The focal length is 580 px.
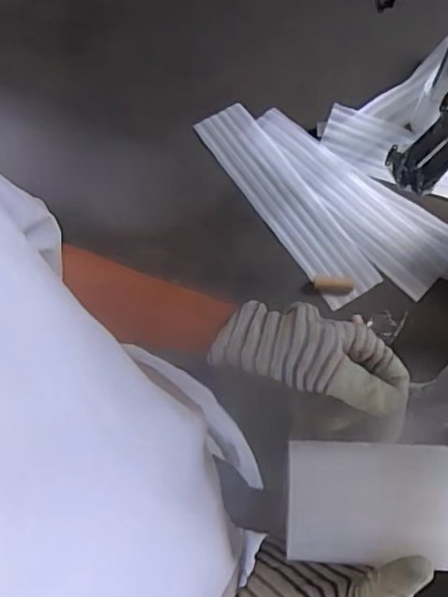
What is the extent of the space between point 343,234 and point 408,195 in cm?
20.6

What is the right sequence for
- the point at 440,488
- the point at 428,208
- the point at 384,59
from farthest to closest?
the point at 384,59 > the point at 428,208 > the point at 440,488

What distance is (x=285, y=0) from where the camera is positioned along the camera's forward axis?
1.877 meters

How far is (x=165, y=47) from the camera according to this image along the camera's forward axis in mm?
1922

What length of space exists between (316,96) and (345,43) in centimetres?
18.2

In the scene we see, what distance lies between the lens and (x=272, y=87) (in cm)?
188.9

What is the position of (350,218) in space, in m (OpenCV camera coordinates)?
(0.352, -0.222, 1.590)

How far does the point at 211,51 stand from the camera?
1918 millimetres

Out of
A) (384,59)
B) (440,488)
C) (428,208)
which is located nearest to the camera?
(440,488)

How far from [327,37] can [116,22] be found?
0.685m

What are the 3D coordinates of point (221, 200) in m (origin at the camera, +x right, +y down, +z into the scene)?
(-0.007, -0.288, 1.695)

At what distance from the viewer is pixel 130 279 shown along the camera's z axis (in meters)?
0.419

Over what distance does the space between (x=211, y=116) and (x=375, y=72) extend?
1.852ft

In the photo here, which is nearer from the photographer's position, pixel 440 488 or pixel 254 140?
pixel 440 488

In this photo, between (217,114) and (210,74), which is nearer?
(217,114)

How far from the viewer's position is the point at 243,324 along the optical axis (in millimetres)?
380

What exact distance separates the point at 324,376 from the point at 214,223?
1.370 metres

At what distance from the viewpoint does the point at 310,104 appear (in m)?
1.881

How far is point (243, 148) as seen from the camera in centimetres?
165.0

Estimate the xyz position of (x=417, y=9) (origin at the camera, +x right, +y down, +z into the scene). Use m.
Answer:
(0.588, -0.876, 1.742)

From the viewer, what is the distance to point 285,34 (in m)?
1.882

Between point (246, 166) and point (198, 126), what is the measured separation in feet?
0.625

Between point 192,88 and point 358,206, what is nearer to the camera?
point 358,206
